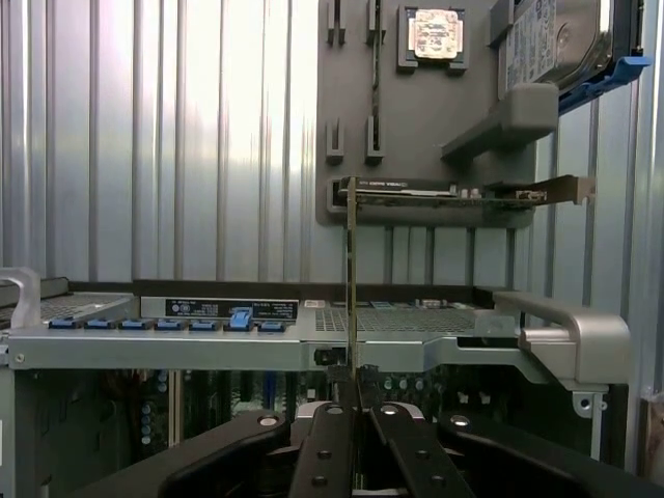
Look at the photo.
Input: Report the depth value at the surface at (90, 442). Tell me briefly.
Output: Depth: 11.8 inches.
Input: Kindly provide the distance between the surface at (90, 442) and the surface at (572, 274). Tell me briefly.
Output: Close to 17.4 inches.
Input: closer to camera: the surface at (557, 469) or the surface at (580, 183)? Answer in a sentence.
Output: The nearer one is the surface at (557, 469).
